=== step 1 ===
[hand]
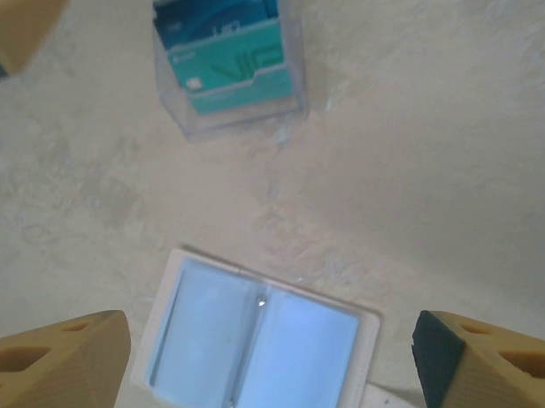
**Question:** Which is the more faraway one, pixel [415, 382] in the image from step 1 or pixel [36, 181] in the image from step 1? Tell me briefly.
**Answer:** The more distant is pixel [36, 181] in the image from step 1.

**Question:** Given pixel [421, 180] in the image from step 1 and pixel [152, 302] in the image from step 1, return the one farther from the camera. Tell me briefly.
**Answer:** Pixel [152, 302] in the image from step 1, it's more distant.

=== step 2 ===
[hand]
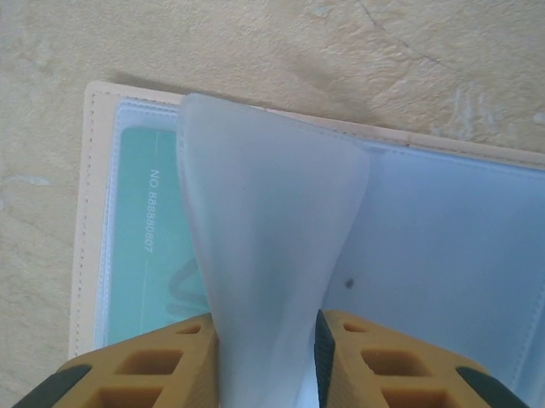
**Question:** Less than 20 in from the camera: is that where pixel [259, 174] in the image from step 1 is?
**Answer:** Yes.

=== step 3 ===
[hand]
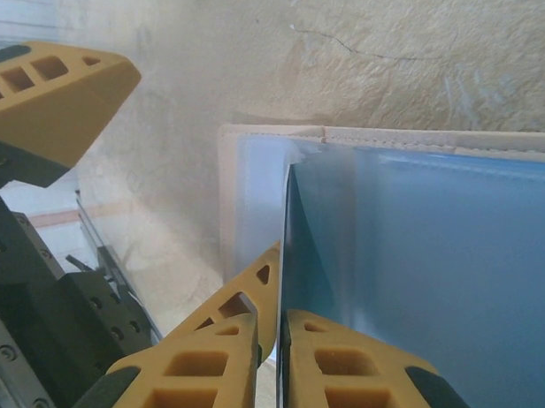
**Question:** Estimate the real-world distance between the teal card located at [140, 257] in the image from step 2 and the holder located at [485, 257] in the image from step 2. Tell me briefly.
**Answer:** Somewhere around 4.3 in.

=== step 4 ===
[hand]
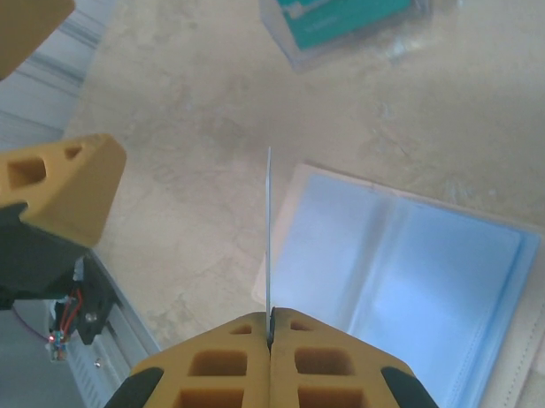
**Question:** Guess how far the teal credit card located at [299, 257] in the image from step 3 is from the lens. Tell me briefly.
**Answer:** Its depth is about 4.7 in.

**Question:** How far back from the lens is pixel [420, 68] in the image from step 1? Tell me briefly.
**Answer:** 9.8 in.

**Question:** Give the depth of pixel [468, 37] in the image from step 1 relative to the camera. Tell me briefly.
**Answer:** 9.5 in, roughly.

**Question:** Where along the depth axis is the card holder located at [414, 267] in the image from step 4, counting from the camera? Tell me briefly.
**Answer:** About 7.6 in from the camera.

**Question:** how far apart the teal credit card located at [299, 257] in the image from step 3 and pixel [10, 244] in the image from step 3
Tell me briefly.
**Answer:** approx 4.3 in

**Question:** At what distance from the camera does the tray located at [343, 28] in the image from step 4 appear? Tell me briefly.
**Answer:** Around 9.8 in.

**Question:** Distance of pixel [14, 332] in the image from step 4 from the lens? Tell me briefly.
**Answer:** The camera is 19.9 in from pixel [14, 332] in the image from step 4.

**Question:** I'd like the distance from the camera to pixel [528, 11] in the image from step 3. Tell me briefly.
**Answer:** The depth is 2.5 in.

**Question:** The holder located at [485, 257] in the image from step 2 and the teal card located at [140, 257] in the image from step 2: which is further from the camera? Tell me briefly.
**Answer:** My answer is the teal card.

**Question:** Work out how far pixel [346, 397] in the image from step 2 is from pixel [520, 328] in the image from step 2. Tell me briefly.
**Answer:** Close to 2.7 in.

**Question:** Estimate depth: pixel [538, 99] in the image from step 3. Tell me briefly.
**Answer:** Pixel [538, 99] in the image from step 3 sits about 2.6 in away.

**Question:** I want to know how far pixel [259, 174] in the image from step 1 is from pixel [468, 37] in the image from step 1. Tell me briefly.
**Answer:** About 7.0 in.

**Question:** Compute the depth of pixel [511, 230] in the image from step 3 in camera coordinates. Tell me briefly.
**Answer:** Roughly 2.8 in from the viewpoint.

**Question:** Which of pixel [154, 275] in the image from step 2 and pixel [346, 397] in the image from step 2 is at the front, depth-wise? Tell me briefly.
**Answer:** Pixel [346, 397] in the image from step 2, I think.

